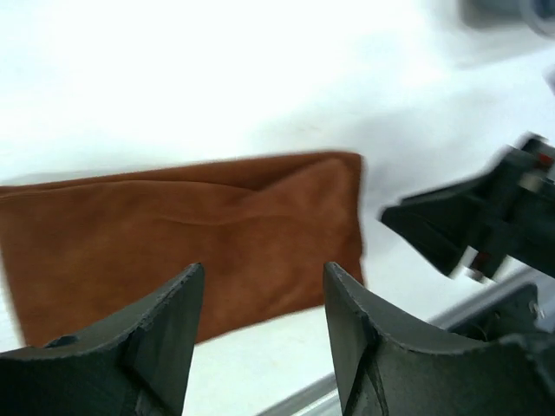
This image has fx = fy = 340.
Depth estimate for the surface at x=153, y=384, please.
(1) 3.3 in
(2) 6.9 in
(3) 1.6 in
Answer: (1)
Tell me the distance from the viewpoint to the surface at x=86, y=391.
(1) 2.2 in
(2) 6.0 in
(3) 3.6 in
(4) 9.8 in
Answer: (1)
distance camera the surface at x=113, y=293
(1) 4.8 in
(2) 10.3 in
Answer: (2)
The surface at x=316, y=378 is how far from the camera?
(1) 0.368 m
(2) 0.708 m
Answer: (1)
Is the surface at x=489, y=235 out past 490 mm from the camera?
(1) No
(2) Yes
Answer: (1)
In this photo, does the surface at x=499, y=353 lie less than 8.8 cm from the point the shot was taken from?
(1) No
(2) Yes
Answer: (2)
